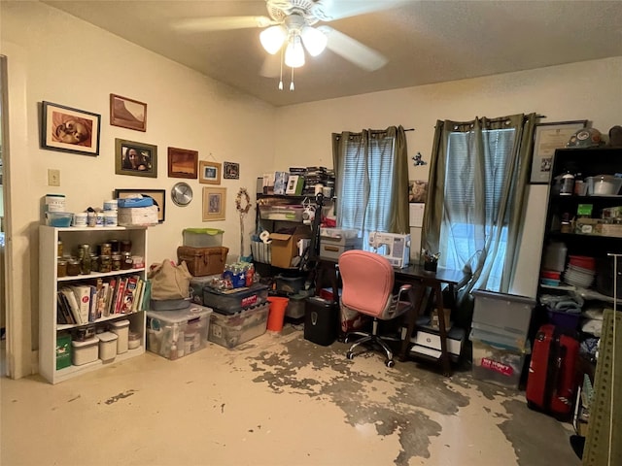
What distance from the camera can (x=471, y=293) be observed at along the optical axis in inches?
115

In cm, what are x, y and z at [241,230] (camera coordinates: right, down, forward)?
(-82, -3, 402)

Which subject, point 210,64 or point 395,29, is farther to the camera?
point 210,64

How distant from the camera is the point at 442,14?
2.11 m

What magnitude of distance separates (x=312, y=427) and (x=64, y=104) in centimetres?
273

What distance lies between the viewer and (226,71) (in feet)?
10.6

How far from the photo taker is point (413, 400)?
229 centimetres

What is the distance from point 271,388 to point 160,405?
2.29 feet

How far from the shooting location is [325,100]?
391 centimetres

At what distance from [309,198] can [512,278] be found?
2.12m

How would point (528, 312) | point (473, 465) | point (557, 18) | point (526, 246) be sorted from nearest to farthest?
point (473, 465), point (557, 18), point (528, 312), point (526, 246)

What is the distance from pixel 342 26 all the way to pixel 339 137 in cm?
152

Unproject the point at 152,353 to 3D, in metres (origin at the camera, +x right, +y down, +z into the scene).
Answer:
(-1.29, 0.99, 2.77)

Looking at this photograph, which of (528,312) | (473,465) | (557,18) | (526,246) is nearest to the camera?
(473,465)

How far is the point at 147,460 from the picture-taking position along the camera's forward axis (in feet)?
5.40

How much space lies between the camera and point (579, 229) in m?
2.49

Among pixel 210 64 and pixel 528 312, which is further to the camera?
pixel 210 64

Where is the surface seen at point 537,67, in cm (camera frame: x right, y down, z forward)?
(186, -136, 279)

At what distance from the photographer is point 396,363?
285 centimetres

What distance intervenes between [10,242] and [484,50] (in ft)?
11.8

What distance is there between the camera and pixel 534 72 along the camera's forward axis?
2826 mm

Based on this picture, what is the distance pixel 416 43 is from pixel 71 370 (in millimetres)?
3358

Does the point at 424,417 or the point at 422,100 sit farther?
the point at 422,100
